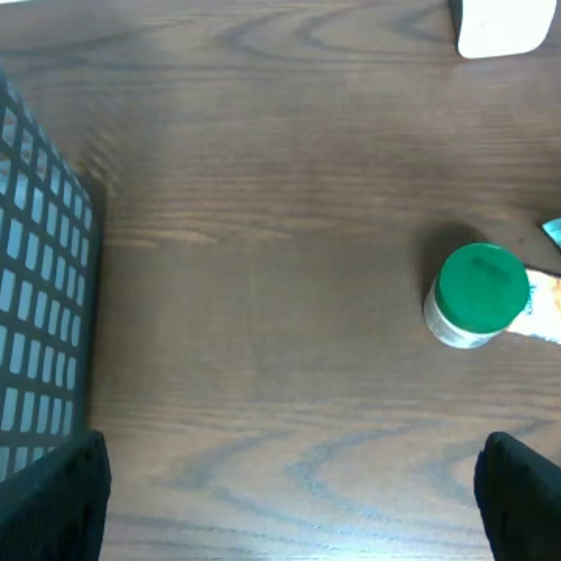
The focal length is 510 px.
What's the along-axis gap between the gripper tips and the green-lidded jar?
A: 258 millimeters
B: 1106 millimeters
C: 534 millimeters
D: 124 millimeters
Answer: A
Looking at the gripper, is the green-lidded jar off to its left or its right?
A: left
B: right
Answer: B
